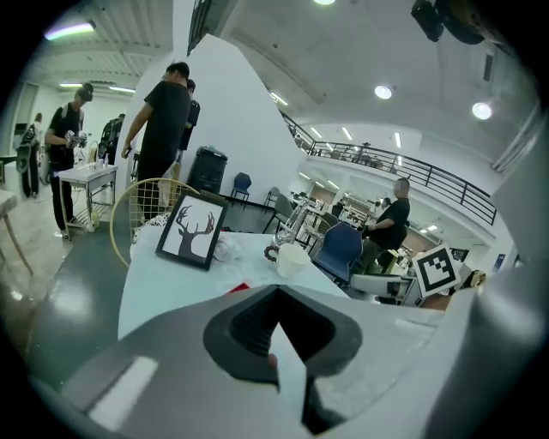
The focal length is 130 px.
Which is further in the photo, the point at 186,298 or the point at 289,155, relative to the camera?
the point at 289,155

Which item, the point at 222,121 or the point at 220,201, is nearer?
the point at 220,201

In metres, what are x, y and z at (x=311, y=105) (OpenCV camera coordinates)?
(1.518, -4.851, 4.301)

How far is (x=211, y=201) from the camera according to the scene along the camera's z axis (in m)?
0.365

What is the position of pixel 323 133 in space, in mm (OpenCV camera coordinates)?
(2063, -3760, 4766)

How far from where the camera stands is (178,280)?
0.237 metres

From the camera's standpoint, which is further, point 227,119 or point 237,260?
point 227,119

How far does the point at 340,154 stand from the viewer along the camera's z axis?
4455mm

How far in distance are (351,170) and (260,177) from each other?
10.206 feet

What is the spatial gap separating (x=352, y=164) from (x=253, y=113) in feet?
11.299

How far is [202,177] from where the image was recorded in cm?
203.2

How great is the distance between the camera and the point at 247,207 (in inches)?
129.21

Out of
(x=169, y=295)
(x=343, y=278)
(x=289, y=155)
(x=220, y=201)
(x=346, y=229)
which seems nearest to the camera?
(x=169, y=295)

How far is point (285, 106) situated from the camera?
14.569 feet

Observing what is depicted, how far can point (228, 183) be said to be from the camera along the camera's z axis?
2.880m

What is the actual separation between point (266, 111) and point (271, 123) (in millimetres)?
341

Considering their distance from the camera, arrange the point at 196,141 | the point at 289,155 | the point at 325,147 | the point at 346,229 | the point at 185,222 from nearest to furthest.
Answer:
1. the point at 185,222
2. the point at 346,229
3. the point at 196,141
4. the point at 289,155
5. the point at 325,147

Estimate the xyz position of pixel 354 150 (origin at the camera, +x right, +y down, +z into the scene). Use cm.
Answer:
(293.5, -261.5, 404.1)

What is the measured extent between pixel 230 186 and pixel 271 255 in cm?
288.6

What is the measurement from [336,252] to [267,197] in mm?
2732

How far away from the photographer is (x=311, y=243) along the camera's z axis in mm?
2465

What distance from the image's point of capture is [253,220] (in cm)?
278.9

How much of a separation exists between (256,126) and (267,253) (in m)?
3.231
